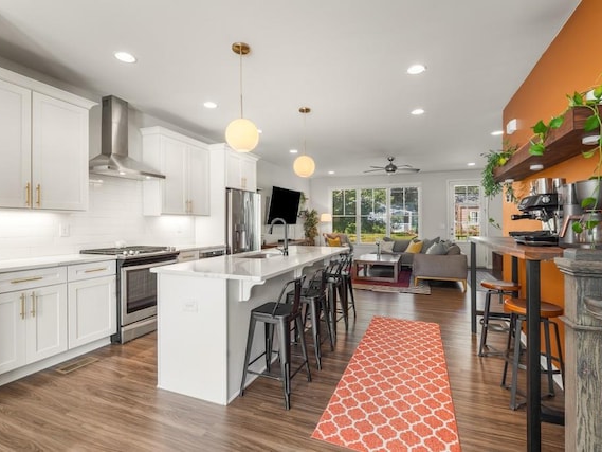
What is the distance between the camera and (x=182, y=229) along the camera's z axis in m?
4.95

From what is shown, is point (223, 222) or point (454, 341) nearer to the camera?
point (454, 341)

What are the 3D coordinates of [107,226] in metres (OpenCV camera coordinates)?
(-2.33, 0.00, 3.77)

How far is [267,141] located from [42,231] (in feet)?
11.6

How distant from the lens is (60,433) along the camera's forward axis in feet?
6.16

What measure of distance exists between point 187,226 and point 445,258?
4.65m

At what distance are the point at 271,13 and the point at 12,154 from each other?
246 cm

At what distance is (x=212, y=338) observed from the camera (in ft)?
7.27

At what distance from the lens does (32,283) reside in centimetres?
259

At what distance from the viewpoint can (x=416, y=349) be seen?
301 centimetres

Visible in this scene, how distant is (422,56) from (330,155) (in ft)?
13.0

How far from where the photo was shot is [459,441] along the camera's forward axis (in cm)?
176

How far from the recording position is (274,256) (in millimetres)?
3239

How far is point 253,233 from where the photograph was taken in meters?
5.71

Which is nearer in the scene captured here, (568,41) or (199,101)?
(568,41)

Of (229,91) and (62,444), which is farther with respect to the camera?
(229,91)

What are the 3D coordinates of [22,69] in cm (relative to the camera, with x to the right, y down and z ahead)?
(-268, -151, 303)

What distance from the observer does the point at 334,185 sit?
991 cm

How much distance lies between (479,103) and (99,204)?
15.6 ft

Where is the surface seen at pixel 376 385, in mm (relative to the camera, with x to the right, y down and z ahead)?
(576, 1221, 2361)

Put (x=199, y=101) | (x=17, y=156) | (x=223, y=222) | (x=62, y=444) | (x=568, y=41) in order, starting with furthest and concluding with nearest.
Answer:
(x=223, y=222), (x=199, y=101), (x=17, y=156), (x=568, y=41), (x=62, y=444)

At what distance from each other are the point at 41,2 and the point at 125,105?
1703mm

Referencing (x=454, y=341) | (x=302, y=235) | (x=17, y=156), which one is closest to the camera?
(x=17, y=156)
